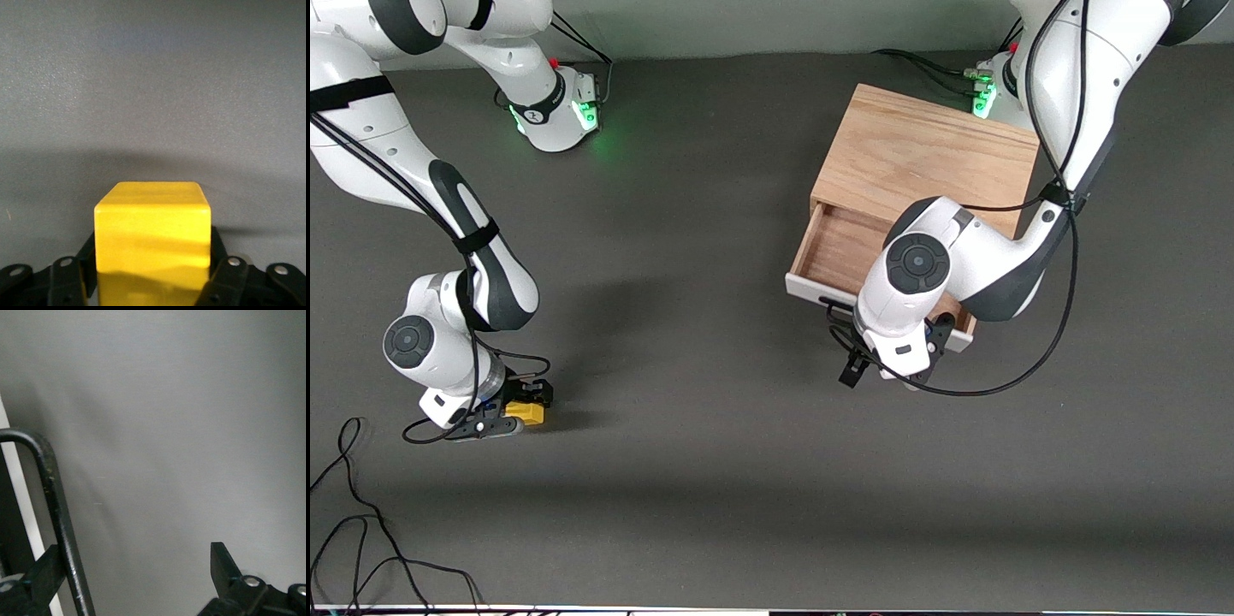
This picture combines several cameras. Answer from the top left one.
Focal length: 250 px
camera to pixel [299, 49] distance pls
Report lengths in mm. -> Estimated at 142mm.
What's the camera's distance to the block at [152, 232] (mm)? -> I'd estimate 104mm.
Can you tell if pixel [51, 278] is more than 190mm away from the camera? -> nope
